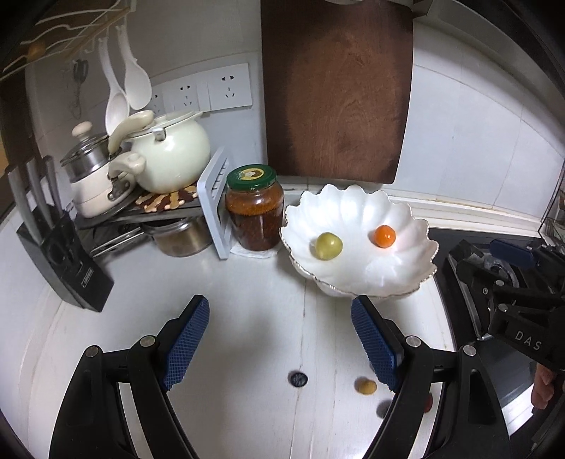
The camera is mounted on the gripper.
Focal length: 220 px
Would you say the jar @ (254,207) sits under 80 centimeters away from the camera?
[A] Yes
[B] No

[A] Yes

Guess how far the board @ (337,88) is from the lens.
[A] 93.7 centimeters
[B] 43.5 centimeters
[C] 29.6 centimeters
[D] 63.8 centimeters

[C] 29.6 centimeters

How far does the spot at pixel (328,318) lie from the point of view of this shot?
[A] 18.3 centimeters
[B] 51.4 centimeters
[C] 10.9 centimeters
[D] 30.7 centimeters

[D] 30.7 centimeters

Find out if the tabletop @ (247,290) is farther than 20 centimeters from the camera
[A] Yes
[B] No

[A] Yes

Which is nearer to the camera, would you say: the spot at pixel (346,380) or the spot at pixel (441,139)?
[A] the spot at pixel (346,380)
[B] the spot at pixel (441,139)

[A] the spot at pixel (346,380)

